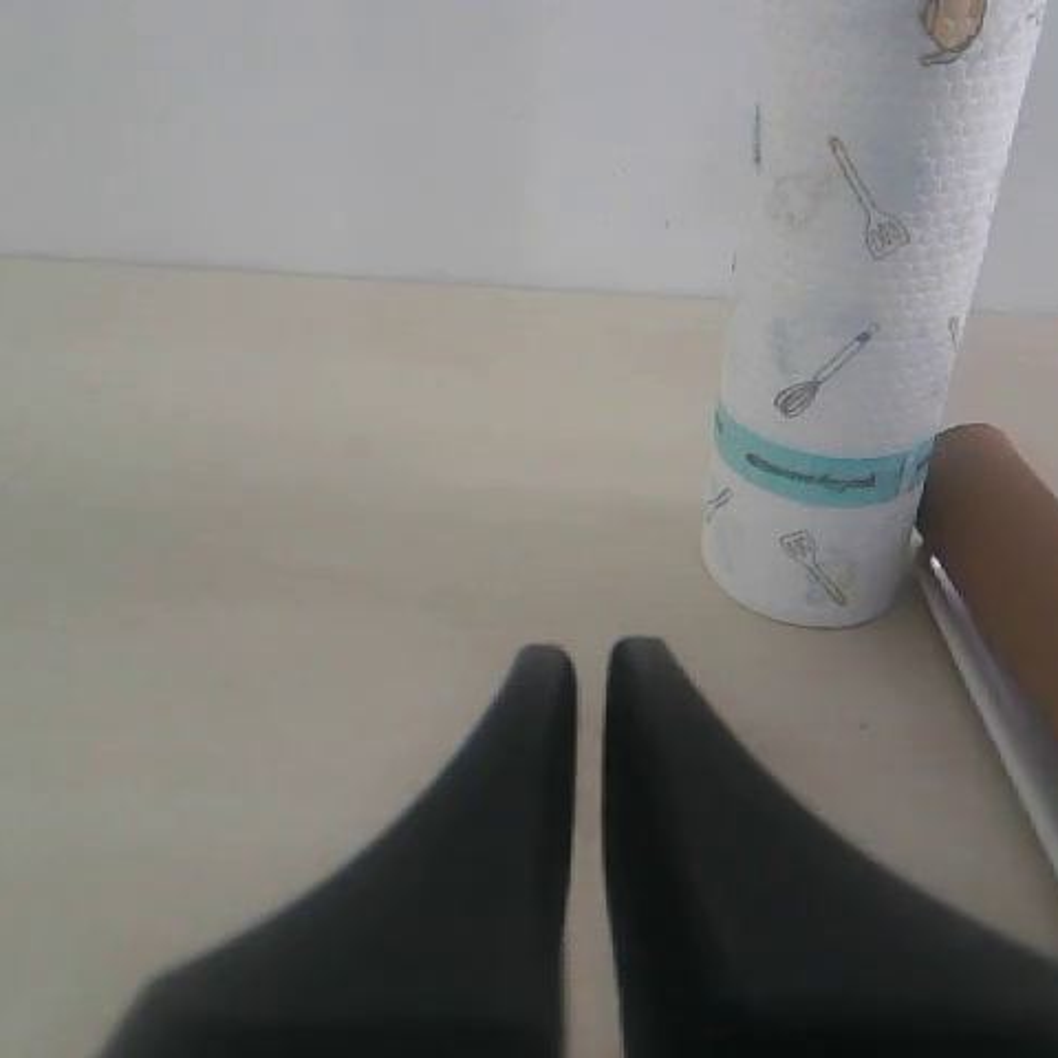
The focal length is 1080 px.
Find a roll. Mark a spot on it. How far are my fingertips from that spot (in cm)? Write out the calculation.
Where the fingertips would meet: pixel (605, 769), depth ≈ 12.0 cm
Roll: pixel (887, 100), depth ≈ 31.1 cm
Forward = object depth - fingertip depth = 31.1 - 12.0 = 19.1 cm
Right of the fingertips ≈ 8.3 cm
Down from the fingertips ≈ -14.0 cm
Straight-line distance = √(forward² + right² + down²) = √(19.1² + 8.3² + (-14.0)²) = 25.1 cm
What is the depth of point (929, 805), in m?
0.35
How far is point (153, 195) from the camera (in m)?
0.65
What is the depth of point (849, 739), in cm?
37.3
